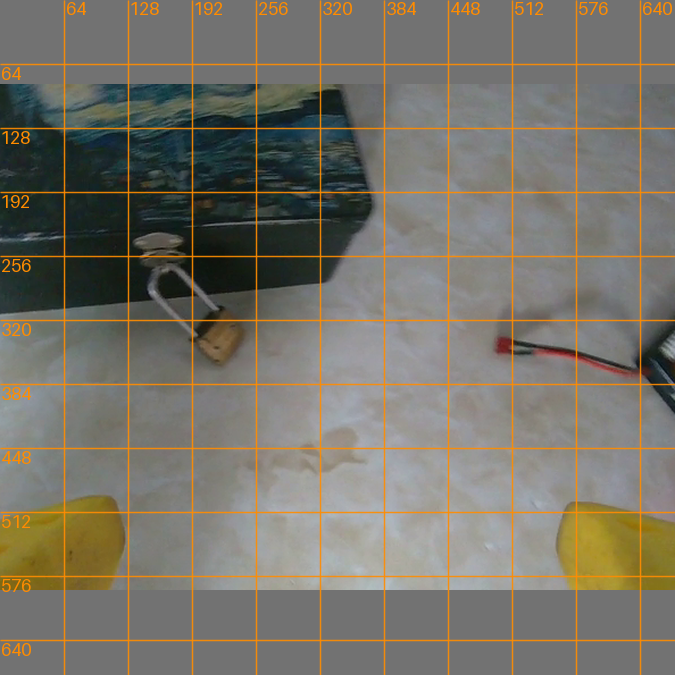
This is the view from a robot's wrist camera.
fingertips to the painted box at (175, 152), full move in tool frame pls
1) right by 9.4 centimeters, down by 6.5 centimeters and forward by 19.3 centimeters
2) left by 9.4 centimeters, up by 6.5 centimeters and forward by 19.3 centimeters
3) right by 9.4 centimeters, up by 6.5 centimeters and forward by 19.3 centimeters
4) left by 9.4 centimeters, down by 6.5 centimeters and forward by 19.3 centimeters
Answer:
2) left by 9.4 centimeters, up by 6.5 centimeters and forward by 19.3 centimeters
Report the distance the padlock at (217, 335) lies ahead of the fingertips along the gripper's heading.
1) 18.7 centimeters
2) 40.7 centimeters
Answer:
1) 18.7 centimeters
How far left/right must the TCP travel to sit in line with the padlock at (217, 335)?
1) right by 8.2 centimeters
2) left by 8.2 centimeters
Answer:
2) left by 8.2 centimeters
